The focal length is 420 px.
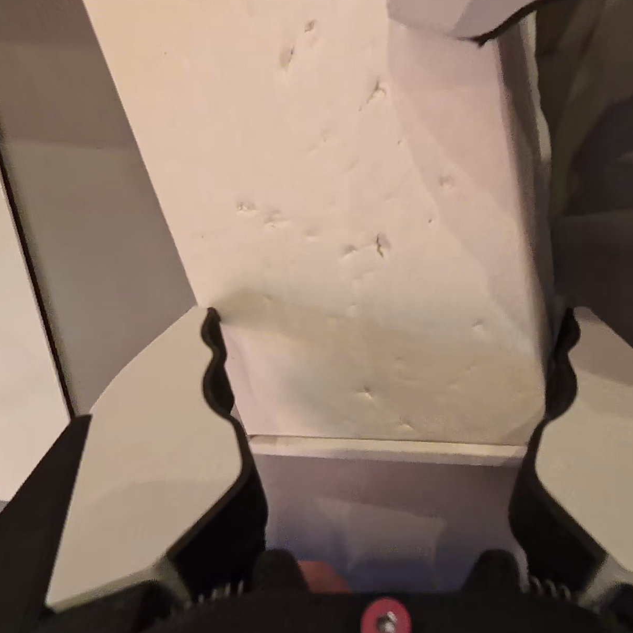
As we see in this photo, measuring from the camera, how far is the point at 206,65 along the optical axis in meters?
0.11

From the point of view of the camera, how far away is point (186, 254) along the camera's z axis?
0.14 meters

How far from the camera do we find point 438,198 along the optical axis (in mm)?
93

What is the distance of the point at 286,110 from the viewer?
104mm

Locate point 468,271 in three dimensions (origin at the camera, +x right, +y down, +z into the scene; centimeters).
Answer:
(3.7, -1.1, 9.5)

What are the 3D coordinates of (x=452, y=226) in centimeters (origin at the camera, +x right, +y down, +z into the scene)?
(3.2, -2.1, 9.4)

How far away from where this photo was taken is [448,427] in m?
0.11

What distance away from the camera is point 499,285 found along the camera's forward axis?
9.3 centimetres

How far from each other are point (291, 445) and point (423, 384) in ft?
0.17

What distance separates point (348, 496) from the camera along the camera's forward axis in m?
0.21

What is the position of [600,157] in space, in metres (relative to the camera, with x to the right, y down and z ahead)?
(0.106, -0.059, 0.142)

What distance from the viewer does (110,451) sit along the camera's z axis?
0.08 meters

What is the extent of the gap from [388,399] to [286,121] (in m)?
0.08

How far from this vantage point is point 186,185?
127 millimetres
